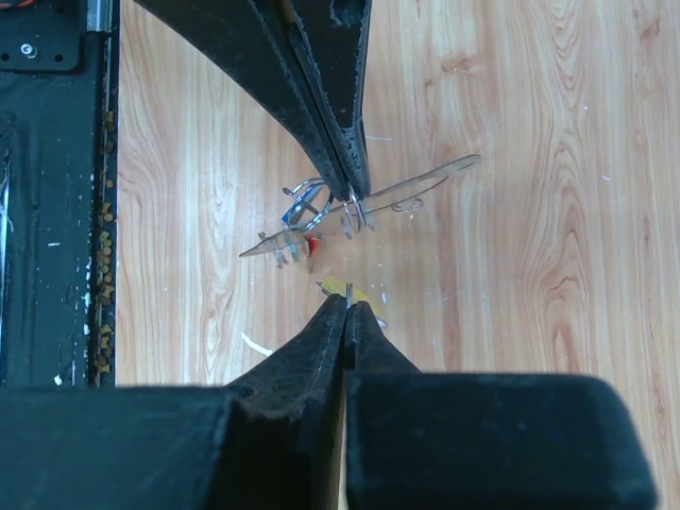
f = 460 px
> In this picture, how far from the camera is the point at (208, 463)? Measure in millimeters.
35 millimeters.
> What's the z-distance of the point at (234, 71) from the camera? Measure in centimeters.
10.5 centimeters.
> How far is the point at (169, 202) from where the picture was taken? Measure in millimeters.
372 millimeters.
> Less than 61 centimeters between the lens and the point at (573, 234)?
Yes.
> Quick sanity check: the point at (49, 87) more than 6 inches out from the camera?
Yes.
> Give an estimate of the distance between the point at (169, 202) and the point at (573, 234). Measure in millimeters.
335 millimeters.
